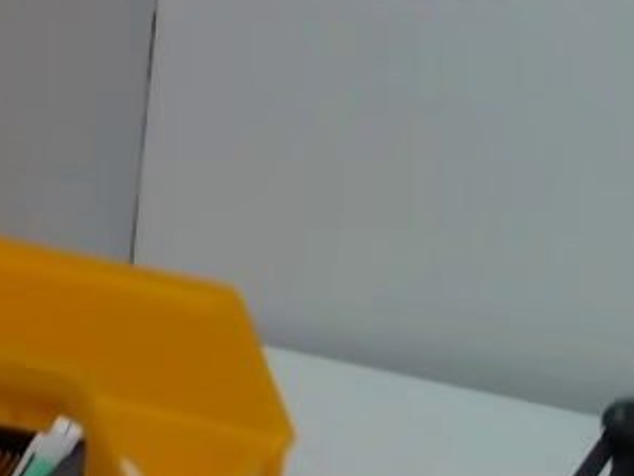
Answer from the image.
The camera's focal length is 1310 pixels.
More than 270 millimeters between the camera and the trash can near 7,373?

yes

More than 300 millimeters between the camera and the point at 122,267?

yes

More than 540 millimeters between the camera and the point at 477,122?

yes

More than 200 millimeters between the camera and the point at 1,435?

yes

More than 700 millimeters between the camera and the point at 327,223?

yes

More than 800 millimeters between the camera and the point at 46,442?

no

